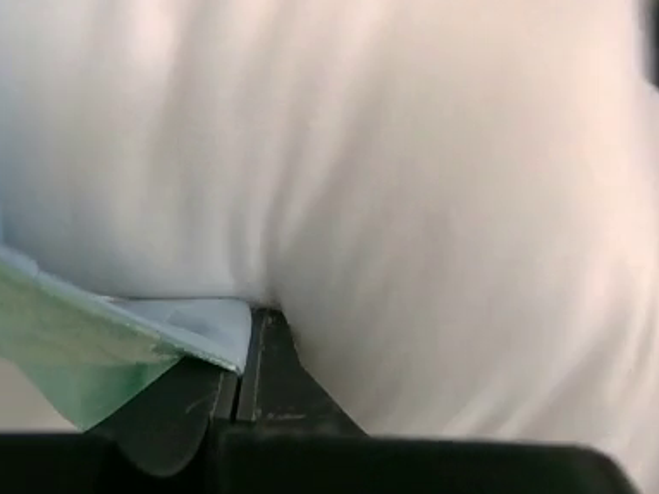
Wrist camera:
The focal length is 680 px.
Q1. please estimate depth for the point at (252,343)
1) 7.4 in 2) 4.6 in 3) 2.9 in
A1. 2) 4.6 in

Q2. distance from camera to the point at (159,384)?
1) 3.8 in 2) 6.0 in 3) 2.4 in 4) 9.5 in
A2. 1) 3.8 in

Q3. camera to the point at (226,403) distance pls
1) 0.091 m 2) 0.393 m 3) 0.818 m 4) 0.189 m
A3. 1) 0.091 m

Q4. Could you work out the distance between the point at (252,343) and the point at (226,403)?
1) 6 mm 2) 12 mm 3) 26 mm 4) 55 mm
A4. 3) 26 mm

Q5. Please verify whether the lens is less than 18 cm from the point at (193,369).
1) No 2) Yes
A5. 2) Yes

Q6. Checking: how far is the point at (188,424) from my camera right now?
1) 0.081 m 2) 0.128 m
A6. 1) 0.081 m

